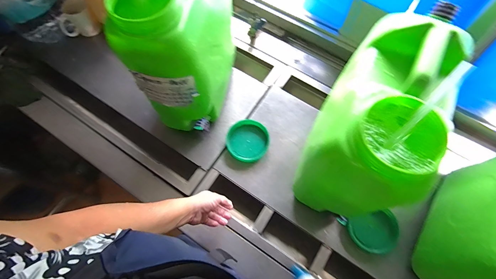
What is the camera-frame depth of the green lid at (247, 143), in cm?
77.0
